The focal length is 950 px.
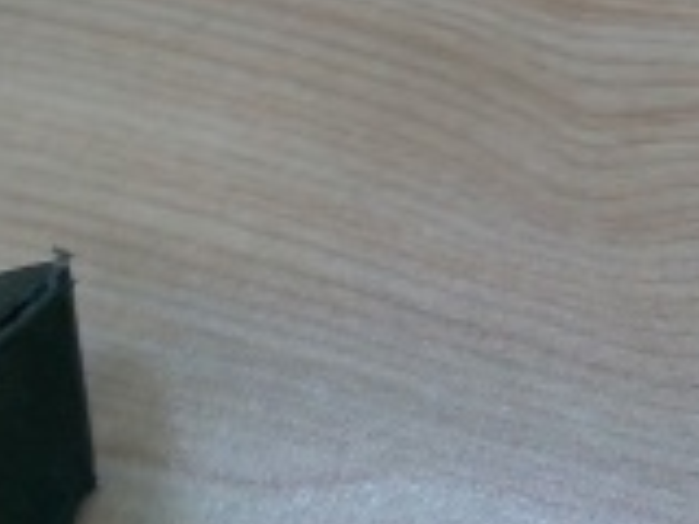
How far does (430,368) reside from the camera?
101mm

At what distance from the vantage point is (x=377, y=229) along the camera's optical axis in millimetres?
109

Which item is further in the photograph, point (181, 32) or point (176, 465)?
point (181, 32)

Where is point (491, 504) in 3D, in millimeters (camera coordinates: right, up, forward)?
(14, -24, 95)

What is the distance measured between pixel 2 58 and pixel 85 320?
0.040 meters

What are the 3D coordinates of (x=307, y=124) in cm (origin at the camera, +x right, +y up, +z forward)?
(-0.5, 1.7, 11.6)

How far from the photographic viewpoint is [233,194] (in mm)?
113

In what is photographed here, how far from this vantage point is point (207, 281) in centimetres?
10.9

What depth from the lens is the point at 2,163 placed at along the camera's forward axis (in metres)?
0.119

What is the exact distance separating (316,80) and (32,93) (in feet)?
0.117

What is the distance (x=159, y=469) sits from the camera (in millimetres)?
100

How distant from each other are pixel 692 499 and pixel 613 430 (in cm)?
1.0

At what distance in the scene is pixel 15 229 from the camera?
0.115m

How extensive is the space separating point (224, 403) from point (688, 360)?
49 mm

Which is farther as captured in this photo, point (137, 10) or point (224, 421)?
point (137, 10)

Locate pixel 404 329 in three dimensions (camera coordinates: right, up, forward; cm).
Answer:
(0.6, -0.7, 10.4)

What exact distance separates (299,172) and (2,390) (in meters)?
0.049

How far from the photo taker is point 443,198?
0.110 metres

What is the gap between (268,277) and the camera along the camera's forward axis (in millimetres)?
108

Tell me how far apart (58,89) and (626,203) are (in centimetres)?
7.1
